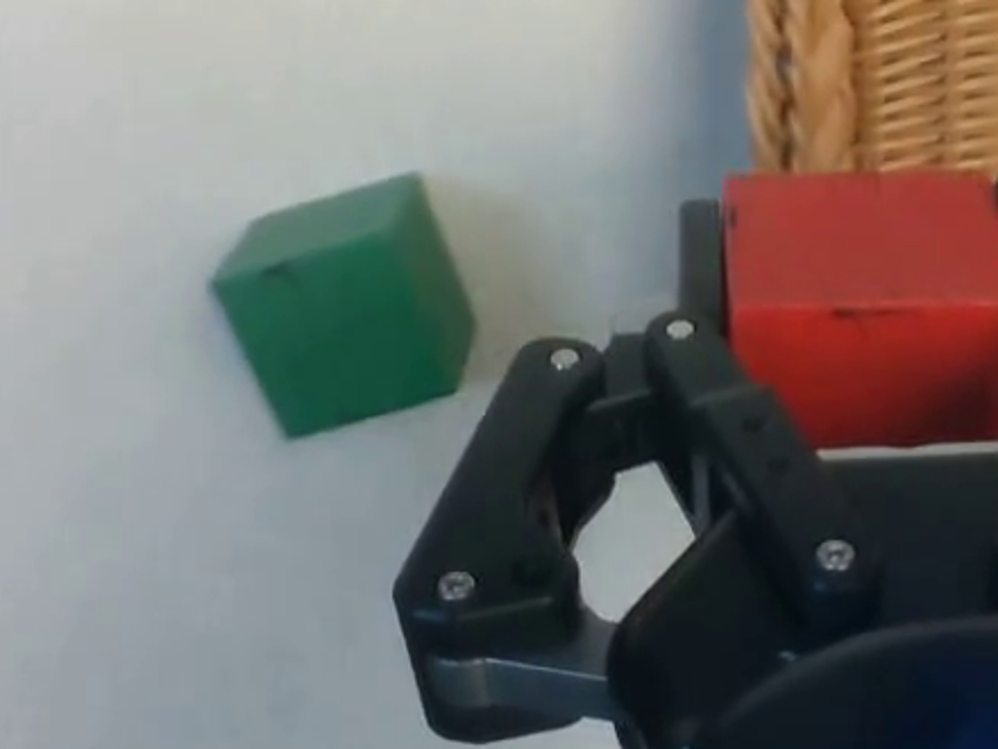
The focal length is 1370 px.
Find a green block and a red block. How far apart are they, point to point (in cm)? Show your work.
Green block: at (341, 296), depth ≈ 35.5 cm
Red block: at (906, 307), depth ≈ 18.6 cm
Offset in the image plane ≈ 11.8 cm
Depth offset = 35.5 − 18.6 = 16.9 cm
Total distance = √(offset in the image plane² + depth offset²) = √(11.8² + 16.9²) = 20.6 cm
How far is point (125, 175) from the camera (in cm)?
38.9
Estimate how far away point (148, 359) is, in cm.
41.6
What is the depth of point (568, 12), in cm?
37.1
